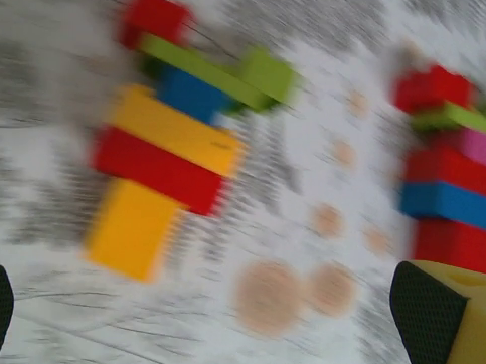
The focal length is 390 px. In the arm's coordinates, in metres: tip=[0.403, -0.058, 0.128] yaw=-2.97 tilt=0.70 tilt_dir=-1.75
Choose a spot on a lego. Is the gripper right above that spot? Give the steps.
Lego: pixel (123, 155)
Spot straight below the gripper: (145, 251)
Offset right in the image: about -0.011 m
Offset up in the image: about 0.043 m
Image right, in the arm's axes = (cos(yaw), sin(yaw)) = (cos(-2.97), sin(-2.97)) = (-0.985, -0.171)
Image up, in the arm's axes = (-sin(yaw), cos(yaw)) = (0.171, -0.985)
Move = offset right * image right + offset up * image up = -0.011 * (-0.985, -0.171) + 0.043 * (0.171, -0.985) = (0.018, -0.040) m
New position = tip + move = (0.403, -0.058) + (0.018, -0.040) = (0.421, -0.098) m
Length of the move = sqrt(0.018^2 + (-0.040)^2) = 0.044 m
Lined up (within 0.02 m)? 0.044 >= 0.02, so no
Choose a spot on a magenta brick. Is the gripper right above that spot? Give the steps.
Magenta brick: pixel (476, 145)
Spot straight below the gripper: (145, 251)
Offset right in the image: about 0.200 m
Offset up in the image: about 0.056 m
Image right, in the arm's axes = (cos(yaw), sin(yaw)) = (cos(-2.97), sin(-2.97)) = (-0.985, -0.171)
Image up, in the arm's axes = (-sin(yaw), cos(yaw)) = (0.171, -0.985)
Move = offset right * image right + offset up * image up = 0.200 * (-0.985, -0.171) + 0.056 * (0.171, -0.985) = (-0.187, -0.089) m
New position = tip + move = (0.403, -0.058) + (-0.187, -0.089) = (0.216, -0.147) m
Length of the move = sqrt((-0.187)^2 + (-0.089)^2) = 0.207 m
Lined up (within 0.02 m)? 0.207 >= 0.02, so no
